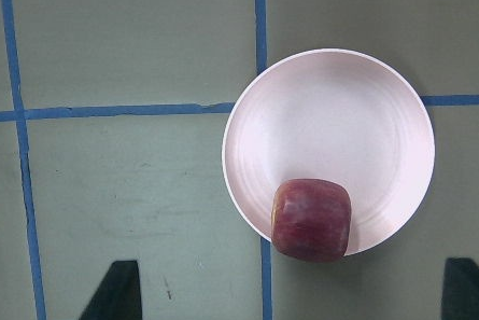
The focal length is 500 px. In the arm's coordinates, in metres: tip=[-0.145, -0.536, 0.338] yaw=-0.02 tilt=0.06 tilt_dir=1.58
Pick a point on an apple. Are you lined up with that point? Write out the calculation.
Apple: at (311, 208)
Spot straight below the gripper: (275, 139)
Error right in the picture ≈ 0.029 m
Error up in the picture ≈ -0.051 m
Picture right, in the arm's axes = (cos(yaw), sin(yaw)) = (cos(-0.02), sin(-0.02)) = (1.000, -0.020)
Picture up, in the arm's axes = (-sin(yaw), cos(yaw)) = (0.020, 1.000)
Move = error right × picture right + error up × picture up = 0.029 × (1.000, -0.020) + (-0.051) × (0.020, 1.000) = (0.028, -0.052) m
Target = tip + move = (-0.145, -0.536) + (0.028, -0.052) = (-0.117, -0.588) m
Distance to move = √(0.028² + (-0.052)²) = 0.059 m
Lined up (within 0.02 m)? 0.059 ≥ 0.02, so no
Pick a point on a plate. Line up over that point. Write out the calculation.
Plate: at (329, 114)
Spot straight below the gripper: (275, 139)
Error right in the picture ≈ 0.053 m
Error up in the picture ≈ 0.023 m
Picture right, in the arm's axes = (cos(yaw), sin(yaw)) = (cos(-0.02), sin(-0.02)) = (1.000, -0.020)
Picture up, in the arm's axes = (-sin(yaw), cos(yaw)) = (0.020, 1.000)
Move = error right × picture right + error up × picture up = 0.053 × (1.000, -0.020) + 0.023 × (0.020, 1.000) = (0.053, 0.022) m
Target = tip + move = (-0.145, -0.536) + (0.053, 0.022) = (-0.092, -0.514) m
Distance to move = √(0.053² + 0.022²) = 0.057 m
Already lined up (within 0.02 m)? 0.057 ≥ 0.02, so no
